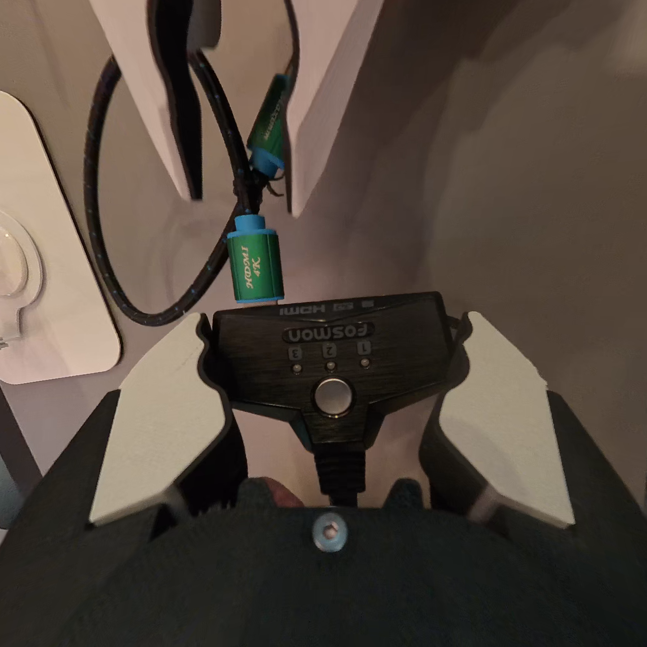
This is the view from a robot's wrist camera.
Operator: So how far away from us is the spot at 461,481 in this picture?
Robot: 0.061 meters
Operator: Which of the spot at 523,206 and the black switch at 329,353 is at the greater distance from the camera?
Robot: The spot at 523,206
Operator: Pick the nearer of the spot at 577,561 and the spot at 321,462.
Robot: The spot at 577,561
